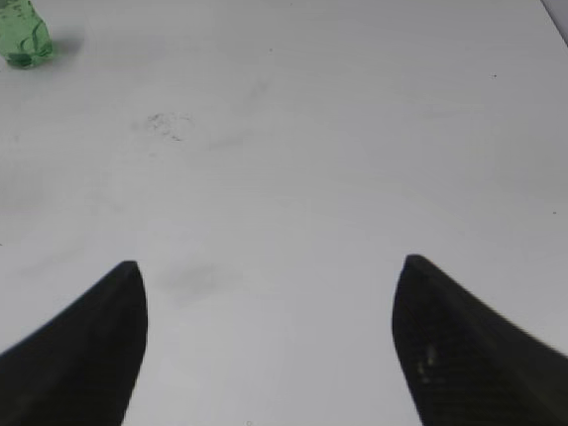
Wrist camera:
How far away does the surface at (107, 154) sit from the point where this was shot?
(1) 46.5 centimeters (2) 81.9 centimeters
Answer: (1) 46.5 centimeters
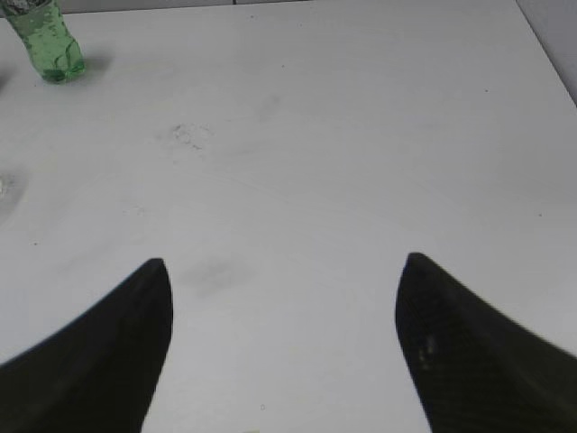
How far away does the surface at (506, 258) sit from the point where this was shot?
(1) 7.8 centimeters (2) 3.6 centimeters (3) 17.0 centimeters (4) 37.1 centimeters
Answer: (4) 37.1 centimeters
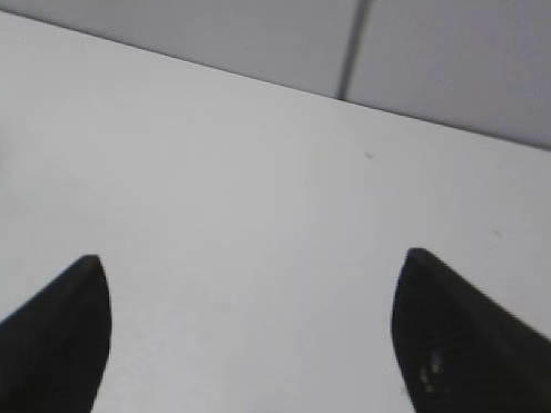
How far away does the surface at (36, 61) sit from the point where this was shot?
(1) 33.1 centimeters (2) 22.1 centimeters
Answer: (1) 33.1 centimeters
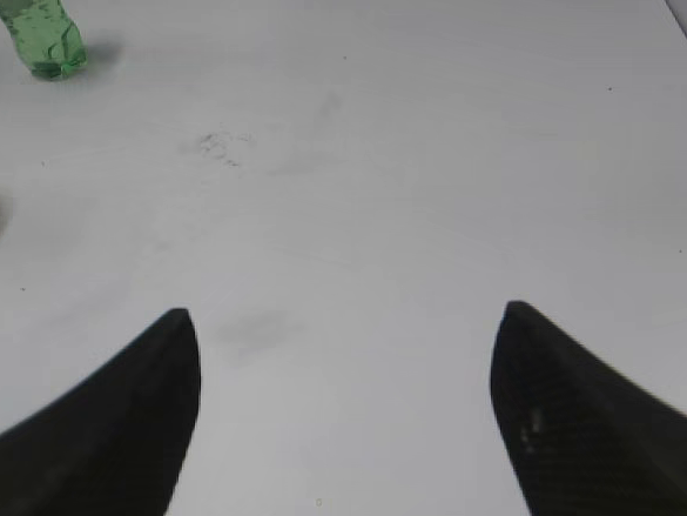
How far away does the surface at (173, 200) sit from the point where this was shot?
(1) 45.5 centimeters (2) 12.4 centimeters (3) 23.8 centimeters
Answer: (1) 45.5 centimeters
